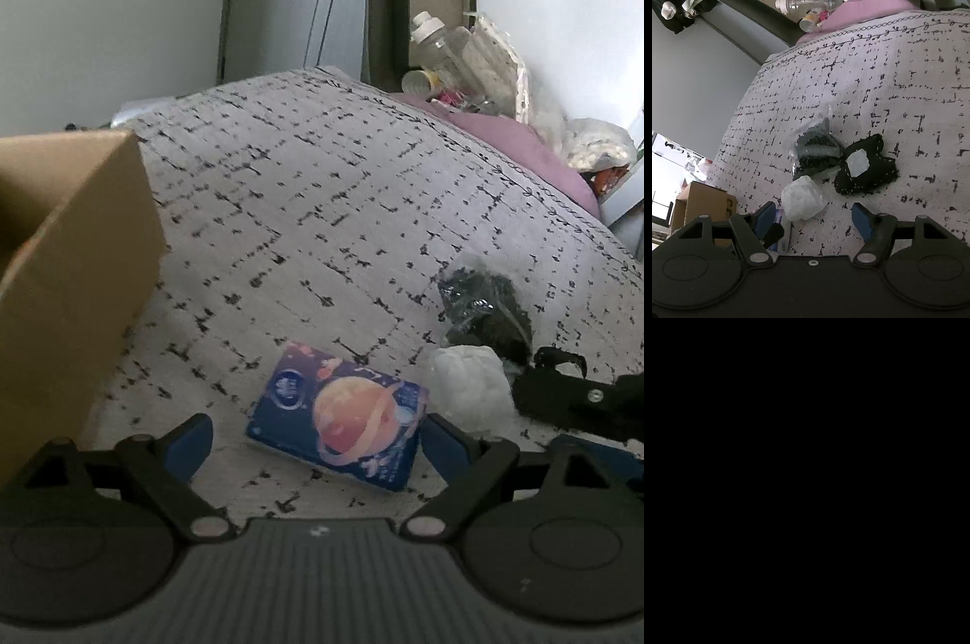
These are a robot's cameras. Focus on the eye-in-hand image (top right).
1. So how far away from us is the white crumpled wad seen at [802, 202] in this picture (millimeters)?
About 179 millimeters
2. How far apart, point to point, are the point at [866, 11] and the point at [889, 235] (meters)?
About 0.450 meters
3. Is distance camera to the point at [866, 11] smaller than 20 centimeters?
No
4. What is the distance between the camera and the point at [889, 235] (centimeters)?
About 6.9 centimeters
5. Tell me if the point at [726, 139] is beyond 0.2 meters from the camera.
Yes
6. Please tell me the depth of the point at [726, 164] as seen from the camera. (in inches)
About 15.9 inches
